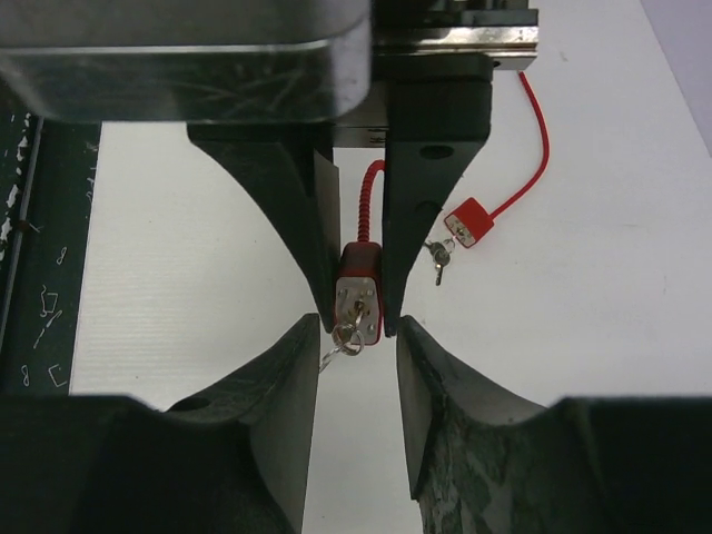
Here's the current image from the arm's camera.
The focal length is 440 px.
How distant is pixel (664, 176) from pixel (340, 306) (millimetres)? Return JSON.
=> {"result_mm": 528}
Range to pixel (6, 367) (millimetres)? Return JSON.
=> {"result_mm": 258}
Compare the depth of pixel (515, 353) and pixel (340, 306). Which is farther? Return JSON.
=> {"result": "pixel (515, 353)"}
Which sits closer to the camera, pixel (298, 349) or pixel (316, 328), in this frame? Return JSON.
=> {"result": "pixel (298, 349)"}
Q: distance between pixel (6, 367) and pixel (298, 349) (millimetres)? Return JSON.
=> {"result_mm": 252}
Pixel (515, 353) and pixel (128, 335): distance (millimetres)? Return JSON.
=> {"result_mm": 289}
How far off is pixel (128, 335) from whoever took this picture (millimetres)? Return JSON.
=> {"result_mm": 272}
Can you tell how far pixel (664, 176) is from the camera (millimetres)? Return JSON.
=> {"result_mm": 518}
